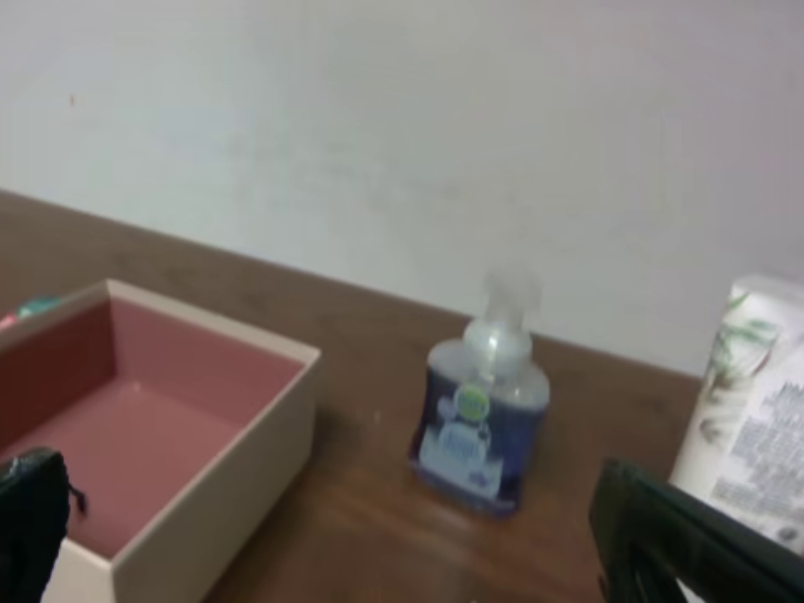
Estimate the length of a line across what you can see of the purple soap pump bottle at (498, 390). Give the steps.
True span: about 7.5 cm
Opposite edges: (428, 376), (548, 400)
Apparent span = sqrt((548 - 428)^2 + (400 - 376)^2) = 122 px
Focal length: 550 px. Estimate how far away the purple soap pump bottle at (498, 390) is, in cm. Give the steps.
Depth = focal length * true span / apparent span = 550 * 7.5 / 122 = 33.8 cm
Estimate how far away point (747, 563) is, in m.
0.061
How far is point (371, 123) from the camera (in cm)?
59.8
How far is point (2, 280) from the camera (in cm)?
60.9
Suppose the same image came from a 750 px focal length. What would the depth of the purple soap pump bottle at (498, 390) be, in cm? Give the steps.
Depth = focal length * true span / apparent span = 750 * 7.5 / 122 = 46.1 cm
